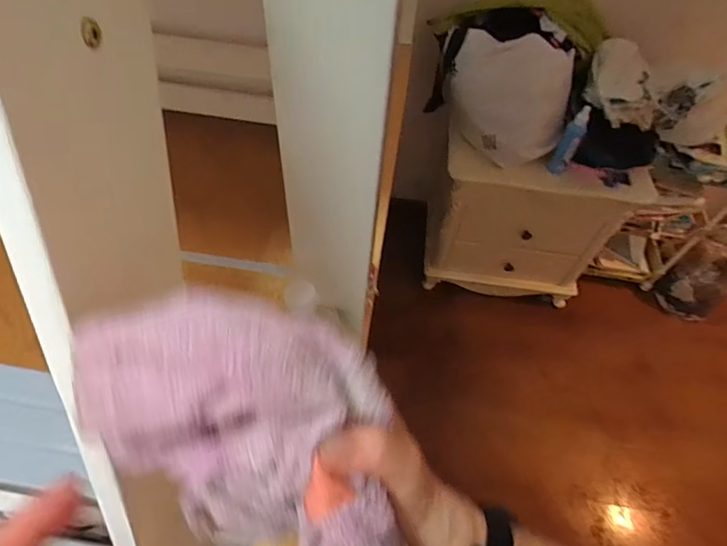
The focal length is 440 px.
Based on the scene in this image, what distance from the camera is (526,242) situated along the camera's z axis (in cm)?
132.5

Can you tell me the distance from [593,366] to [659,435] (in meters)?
0.27

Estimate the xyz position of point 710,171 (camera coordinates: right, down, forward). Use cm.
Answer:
(87.9, -25.7, 111.9)

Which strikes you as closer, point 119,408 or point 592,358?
point 119,408

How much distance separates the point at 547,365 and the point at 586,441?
0.30 meters

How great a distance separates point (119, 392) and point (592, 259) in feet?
5.10

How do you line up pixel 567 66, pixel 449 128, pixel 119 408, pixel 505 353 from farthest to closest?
pixel 505 353, pixel 449 128, pixel 567 66, pixel 119 408

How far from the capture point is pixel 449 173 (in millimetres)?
1274

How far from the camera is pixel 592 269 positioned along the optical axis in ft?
5.05

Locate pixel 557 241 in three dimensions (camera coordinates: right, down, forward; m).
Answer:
(0.588, -0.094, 1.340)

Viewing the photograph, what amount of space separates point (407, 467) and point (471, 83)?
44.65 inches

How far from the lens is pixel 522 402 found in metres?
1.39

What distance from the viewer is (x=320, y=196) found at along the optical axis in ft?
1.19

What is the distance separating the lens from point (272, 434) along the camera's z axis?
20.3cm

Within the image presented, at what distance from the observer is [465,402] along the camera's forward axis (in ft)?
4.88

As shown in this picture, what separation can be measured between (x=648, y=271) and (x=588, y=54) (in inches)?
33.55

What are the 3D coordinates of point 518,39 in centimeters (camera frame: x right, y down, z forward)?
(36.7, -55.3, 104.8)

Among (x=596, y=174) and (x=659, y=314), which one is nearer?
(x=596, y=174)

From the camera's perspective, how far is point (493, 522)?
10.56 inches

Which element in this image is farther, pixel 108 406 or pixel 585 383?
pixel 585 383

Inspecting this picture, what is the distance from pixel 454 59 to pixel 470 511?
42.15 inches

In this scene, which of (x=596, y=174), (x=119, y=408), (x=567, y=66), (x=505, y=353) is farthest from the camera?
(x=505, y=353)

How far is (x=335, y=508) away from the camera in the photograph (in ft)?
0.62
